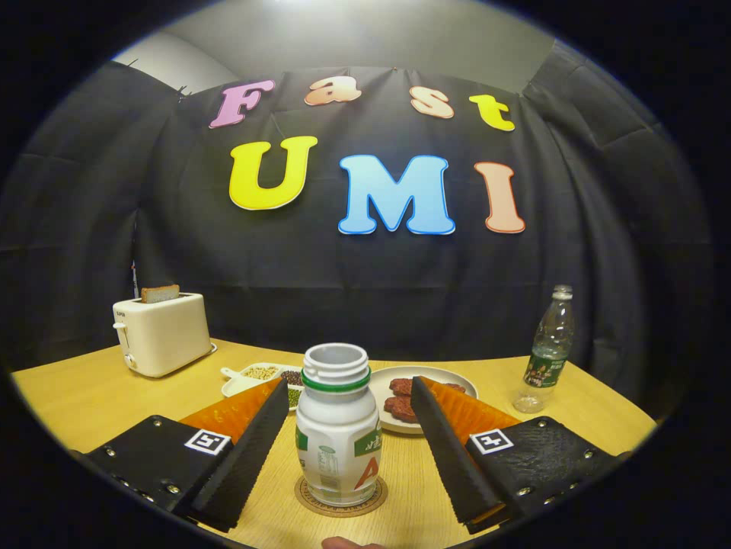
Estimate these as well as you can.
Question: Tell me the distance from the camera to the spot at 368,103. Tell me briefly.
Answer: The spot at 368,103 lies at roughly 66.2cm from the camera.

Question: Measure the spot at 228,217 to the spot at 218,279, straight line. Use a full sentence.
Answer: The spot at 218,279 lies at a distance from the spot at 228,217 of about 22.6cm.

Question: What's the camera depth reading for the spot at 291,302? Use a full sentence.
Answer: The distance between the lens and the spot at 291,302 is 68.5cm.

